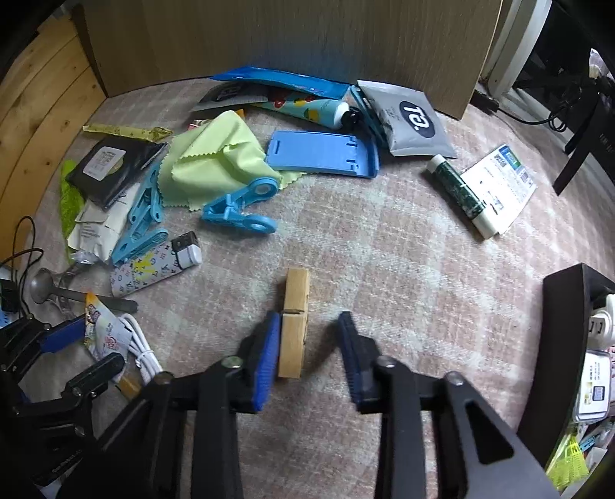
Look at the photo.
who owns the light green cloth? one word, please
unknown
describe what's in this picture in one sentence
a black gripper is reaching over a table with a light wooden piece between its fingers, and small clutter like blue clips, a green cloth, packets and tubes lies around it.
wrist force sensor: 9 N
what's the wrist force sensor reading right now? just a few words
it reads 9 N
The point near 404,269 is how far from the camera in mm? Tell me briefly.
Roughly 127 mm from the viewpoint.
